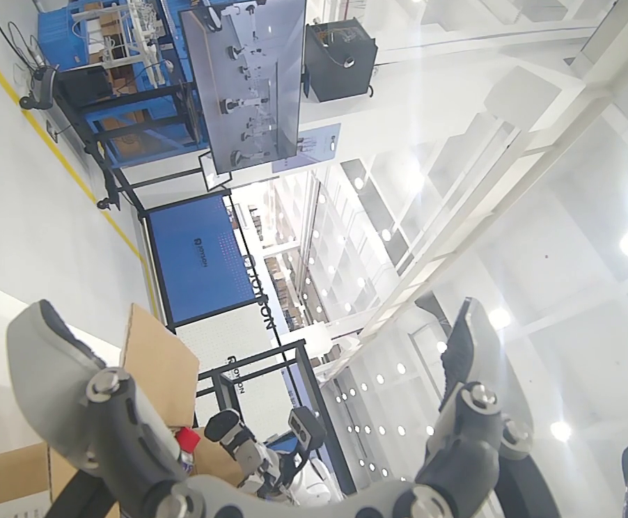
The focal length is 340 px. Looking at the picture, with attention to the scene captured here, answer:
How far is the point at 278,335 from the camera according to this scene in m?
3.391

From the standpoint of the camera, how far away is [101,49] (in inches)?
97.84

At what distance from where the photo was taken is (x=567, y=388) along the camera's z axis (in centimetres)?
414.5

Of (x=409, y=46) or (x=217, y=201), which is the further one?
(x=217, y=201)

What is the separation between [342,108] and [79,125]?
7.118ft

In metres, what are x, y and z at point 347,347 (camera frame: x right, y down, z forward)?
(0.605, 1.575, 5.899)

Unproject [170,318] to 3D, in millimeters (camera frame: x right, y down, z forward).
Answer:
(-1480, 609, 3331)

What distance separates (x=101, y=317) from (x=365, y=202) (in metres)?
4.039

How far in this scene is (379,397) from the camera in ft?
19.790

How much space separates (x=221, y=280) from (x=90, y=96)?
1938 mm

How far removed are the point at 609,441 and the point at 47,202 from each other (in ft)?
19.671

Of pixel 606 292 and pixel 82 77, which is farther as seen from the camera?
pixel 606 292

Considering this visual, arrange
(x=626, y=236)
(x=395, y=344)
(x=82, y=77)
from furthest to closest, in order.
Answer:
(x=395, y=344) > (x=626, y=236) > (x=82, y=77)

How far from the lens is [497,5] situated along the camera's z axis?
9.904ft

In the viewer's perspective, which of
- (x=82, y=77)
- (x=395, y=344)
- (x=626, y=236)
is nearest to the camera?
(x=82, y=77)

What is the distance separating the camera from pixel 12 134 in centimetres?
167.0

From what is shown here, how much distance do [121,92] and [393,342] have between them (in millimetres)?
5319

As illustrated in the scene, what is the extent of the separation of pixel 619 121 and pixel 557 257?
155.6 cm

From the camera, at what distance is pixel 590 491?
377.8 cm

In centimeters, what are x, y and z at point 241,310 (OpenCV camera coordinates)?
(-75.2, 53.3, 343.2)

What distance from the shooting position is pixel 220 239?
12.402ft

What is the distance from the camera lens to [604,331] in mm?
3756

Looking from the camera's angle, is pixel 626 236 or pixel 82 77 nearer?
pixel 82 77
